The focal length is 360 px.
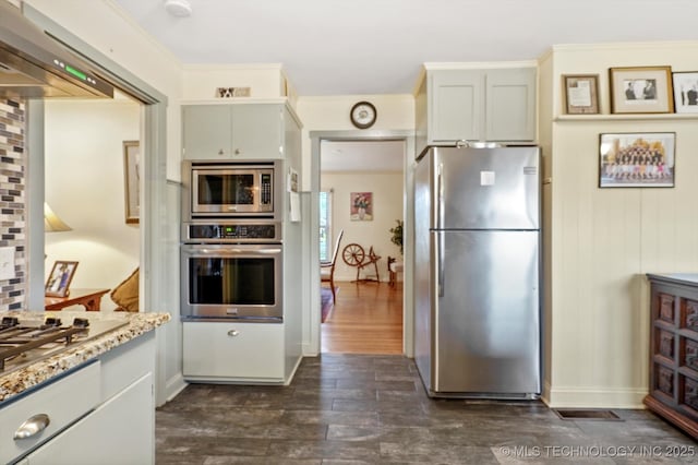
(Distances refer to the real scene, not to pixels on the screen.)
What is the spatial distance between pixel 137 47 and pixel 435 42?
1857 mm

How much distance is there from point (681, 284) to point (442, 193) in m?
1.44

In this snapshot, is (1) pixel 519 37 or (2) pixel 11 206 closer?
(2) pixel 11 206

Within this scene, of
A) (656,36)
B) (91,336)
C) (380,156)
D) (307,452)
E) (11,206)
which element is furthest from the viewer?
(380,156)

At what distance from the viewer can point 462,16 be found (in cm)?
209

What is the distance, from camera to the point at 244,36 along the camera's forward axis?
232cm

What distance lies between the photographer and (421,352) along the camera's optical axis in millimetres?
2830

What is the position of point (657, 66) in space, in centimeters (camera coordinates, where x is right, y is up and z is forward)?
(204, 110, 239)

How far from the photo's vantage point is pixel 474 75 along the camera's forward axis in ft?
8.71

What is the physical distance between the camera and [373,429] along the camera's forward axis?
213 cm

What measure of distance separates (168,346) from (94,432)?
5.25 feet

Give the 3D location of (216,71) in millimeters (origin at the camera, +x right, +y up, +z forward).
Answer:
(-1015, 1232, 2768)

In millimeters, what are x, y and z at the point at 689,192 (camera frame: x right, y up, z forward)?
(2218, 259, 2352)

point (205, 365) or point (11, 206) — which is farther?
point (205, 365)

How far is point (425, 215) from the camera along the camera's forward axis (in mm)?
2584

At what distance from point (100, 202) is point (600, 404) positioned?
4181mm

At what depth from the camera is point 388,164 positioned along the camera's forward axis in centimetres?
717

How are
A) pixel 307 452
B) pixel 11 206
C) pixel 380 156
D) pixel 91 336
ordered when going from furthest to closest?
1. pixel 380 156
2. pixel 307 452
3. pixel 11 206
4. pixel 91 336

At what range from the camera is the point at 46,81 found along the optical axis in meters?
1.11

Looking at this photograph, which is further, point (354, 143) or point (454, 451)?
point (354, 143)

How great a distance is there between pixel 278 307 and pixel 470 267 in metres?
1.36

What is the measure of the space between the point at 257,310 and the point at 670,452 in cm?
253

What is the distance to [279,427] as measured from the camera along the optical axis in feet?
7.06
